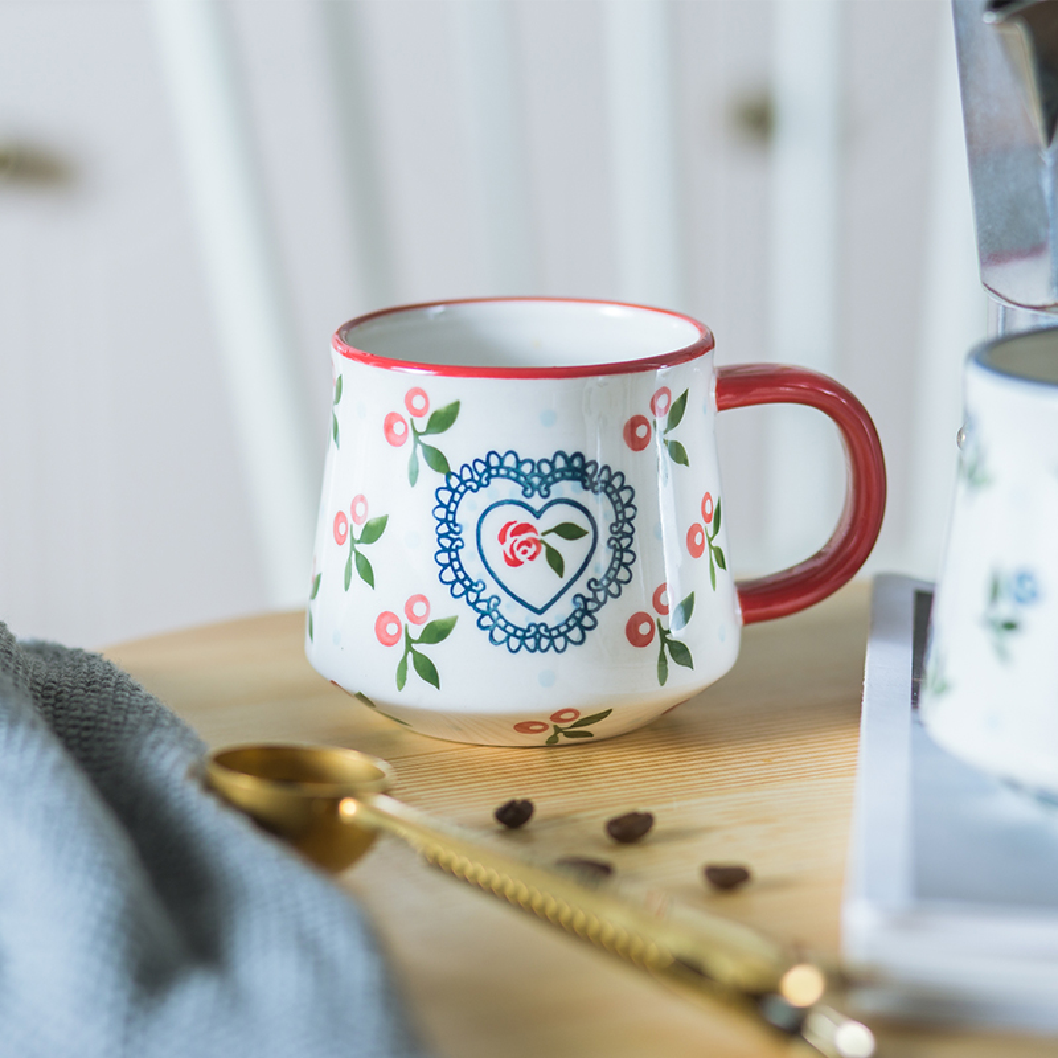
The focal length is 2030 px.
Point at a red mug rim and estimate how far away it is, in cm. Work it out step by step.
Position in the image: (525, 372)
Opposite edges: (332, 343), (713, 345)
Apparent size = √((713 - 332)² + (345 - 343)²) = 381 px
Physical size ≈ 8.2 cm
Depth = focal length × physical size / apparent size = 2030 × 8.2 / 381 = 43.7 cm
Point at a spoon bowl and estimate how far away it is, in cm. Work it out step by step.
Position in the image: (303, 795)
Opposite edges: (206, 762), (376, 831)
Apparent size = √((376 - 206)² + (831 - 762)²) = 183 px
Physical size ≈ 3.6 cm
Depth = focal length × physical size / apparent size = 2030 × 3.6 / 183 = 39.9 cm
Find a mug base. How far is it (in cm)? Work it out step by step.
Position in the image: (529, 729)
Opposite edges: (336, 684), (691, 697)
Apparent size = √((691 - 336)² + (697 - 684)²) = 355 px
Physical size ≈ 7.9 cm
Depth = focal length × physical size / apparent size = 2030 × 7.9 / 355 = 45.2 cm
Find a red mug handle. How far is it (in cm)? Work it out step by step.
Position in the image: (857, 491)
Opposite edges: (804, 369), (823, 597)
Apparent size = √((823 - 804)² + (597 - 369)²) = 229 px
Physical size ≈ 5.4 cm
Depth = focal length × physical size / apparent size = 2030 × 5.4 / 229 = 47.9 cm
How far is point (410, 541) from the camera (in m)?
0.437
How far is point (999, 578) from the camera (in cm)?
37.2
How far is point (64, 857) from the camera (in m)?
0.377
